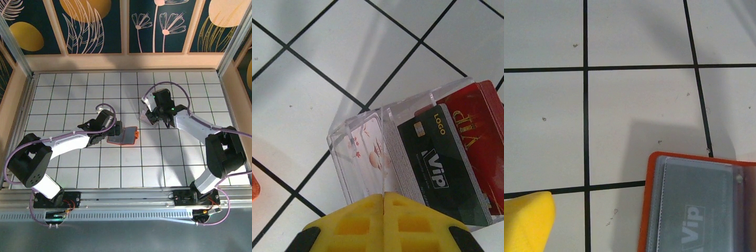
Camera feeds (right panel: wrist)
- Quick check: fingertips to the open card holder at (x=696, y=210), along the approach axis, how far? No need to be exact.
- 0.04 m
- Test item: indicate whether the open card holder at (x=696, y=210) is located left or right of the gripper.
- right
